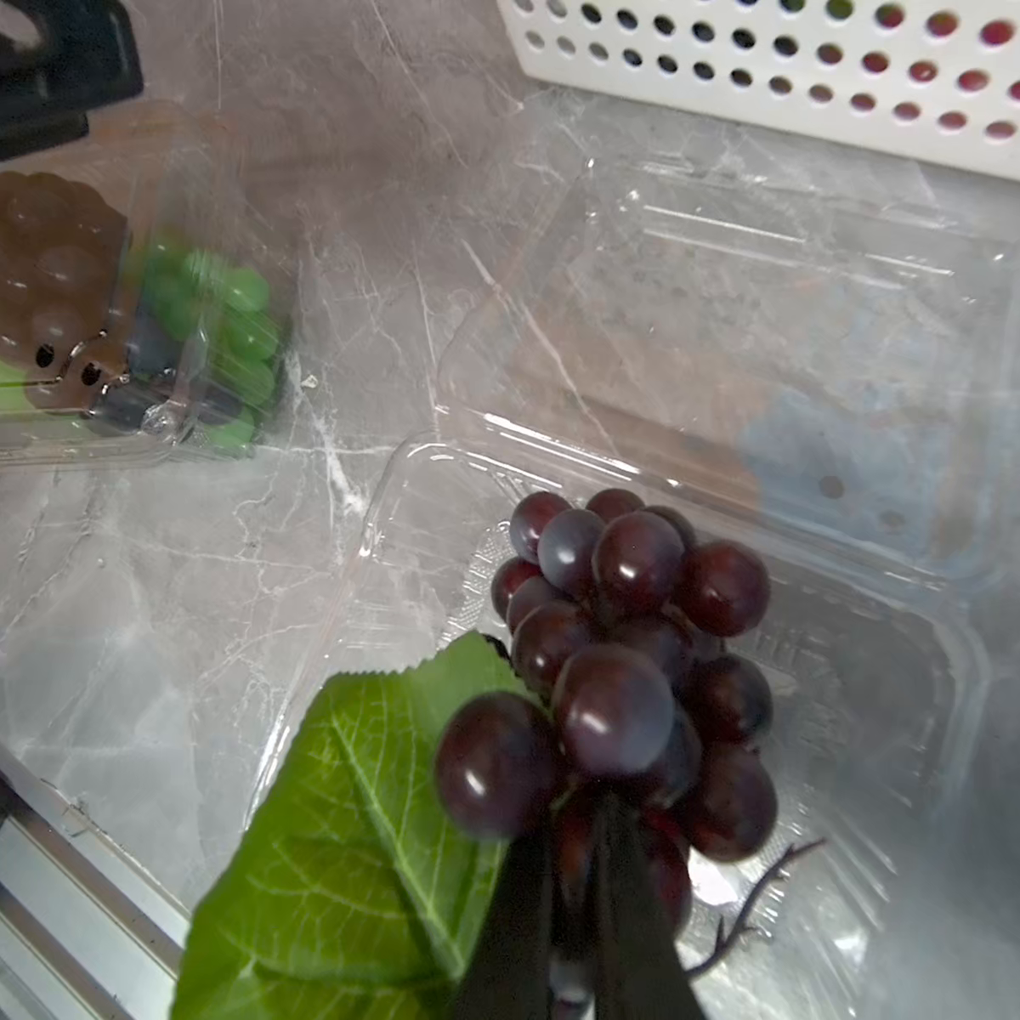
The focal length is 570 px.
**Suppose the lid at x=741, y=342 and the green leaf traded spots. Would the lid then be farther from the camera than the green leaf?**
no

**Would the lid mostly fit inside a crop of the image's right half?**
yes

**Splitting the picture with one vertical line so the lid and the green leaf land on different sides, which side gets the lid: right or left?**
right

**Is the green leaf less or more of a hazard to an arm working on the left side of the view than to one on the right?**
more

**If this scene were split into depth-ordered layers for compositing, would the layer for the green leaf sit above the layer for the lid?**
yes

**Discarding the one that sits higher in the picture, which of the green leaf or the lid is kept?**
the green leaf

